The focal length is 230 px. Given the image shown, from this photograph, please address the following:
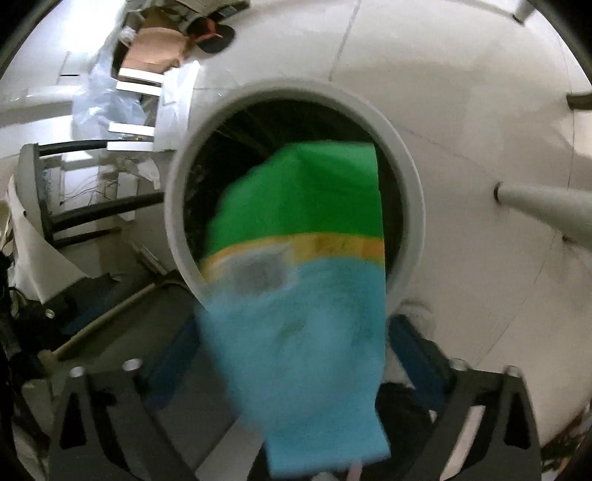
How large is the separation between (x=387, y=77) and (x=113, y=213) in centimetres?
57.6

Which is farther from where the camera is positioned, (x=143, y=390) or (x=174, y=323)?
(x=174, y=323)

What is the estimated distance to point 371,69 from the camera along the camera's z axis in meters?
0.303

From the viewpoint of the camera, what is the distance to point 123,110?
41.5 cm

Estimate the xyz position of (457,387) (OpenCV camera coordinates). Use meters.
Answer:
(0.055, 0.046, 0.052)

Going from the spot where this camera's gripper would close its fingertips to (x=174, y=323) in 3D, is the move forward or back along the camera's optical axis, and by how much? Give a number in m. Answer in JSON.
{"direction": "forward", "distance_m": 0.403}

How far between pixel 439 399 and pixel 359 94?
42.4 centimetres

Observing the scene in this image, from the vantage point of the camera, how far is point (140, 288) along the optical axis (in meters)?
0.549

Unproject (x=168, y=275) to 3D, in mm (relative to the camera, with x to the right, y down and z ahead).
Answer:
(-394, 78, 637)

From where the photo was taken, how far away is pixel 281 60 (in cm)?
35.5

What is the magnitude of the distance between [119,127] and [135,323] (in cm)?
53.2

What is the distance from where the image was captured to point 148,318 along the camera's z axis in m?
0.500

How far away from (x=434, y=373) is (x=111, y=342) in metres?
0.623

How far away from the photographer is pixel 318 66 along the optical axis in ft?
1.103

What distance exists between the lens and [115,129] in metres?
0.407

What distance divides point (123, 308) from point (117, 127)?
1.626 ft

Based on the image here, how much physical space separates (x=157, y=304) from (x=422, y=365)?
0.649m

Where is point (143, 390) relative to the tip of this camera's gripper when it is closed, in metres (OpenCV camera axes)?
(-0.054, 0.012, -0.074)

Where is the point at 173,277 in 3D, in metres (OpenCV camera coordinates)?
(-0.379, 0.084, 0.644)

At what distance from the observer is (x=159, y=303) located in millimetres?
550

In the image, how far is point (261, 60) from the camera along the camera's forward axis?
36.8 centimetres
